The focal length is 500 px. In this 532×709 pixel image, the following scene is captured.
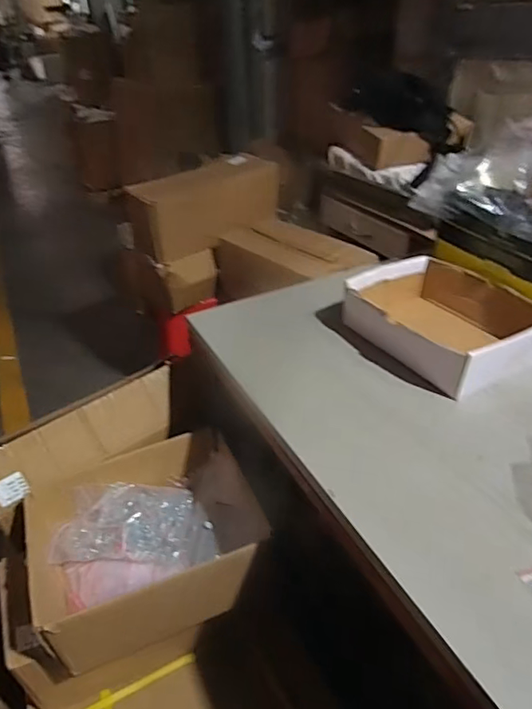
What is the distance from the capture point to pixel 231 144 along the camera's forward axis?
270.4cm

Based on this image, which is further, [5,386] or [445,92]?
[5,386]

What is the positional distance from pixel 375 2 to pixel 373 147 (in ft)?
4.386

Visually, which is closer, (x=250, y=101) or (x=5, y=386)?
(x=5, y=386)

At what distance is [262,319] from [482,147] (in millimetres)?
1004

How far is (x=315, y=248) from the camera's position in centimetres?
132.1

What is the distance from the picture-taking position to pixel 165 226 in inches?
53.85

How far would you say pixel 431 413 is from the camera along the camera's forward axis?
60.1cm

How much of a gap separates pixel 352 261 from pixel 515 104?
22.53 inches

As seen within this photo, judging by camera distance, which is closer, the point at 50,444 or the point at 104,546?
the point at 104,546

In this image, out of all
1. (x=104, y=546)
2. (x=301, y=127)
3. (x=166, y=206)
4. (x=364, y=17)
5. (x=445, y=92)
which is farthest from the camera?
(x=301, y=127)

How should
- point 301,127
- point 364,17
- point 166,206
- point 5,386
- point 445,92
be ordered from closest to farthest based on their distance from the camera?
point 166,206 < point 445,92 < point 5,386 < point 364,17 < point 301,127

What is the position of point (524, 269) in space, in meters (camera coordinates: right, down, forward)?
(0.382, -0.120, 0.808)

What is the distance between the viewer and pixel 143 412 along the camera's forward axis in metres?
0.849

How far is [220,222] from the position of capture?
1389mm

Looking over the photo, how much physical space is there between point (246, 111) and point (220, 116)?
13.8 centimetres

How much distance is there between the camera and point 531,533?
1.534ft

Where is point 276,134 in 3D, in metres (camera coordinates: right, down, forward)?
(0.037, -1.074, 2.660)

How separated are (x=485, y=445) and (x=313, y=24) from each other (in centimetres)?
240.7

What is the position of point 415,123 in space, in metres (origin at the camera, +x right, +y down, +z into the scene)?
(0.367, -0.568, 1.380)

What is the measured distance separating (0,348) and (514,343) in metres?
2.220

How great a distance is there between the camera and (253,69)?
2.546 m

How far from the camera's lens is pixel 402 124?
55.75 inches
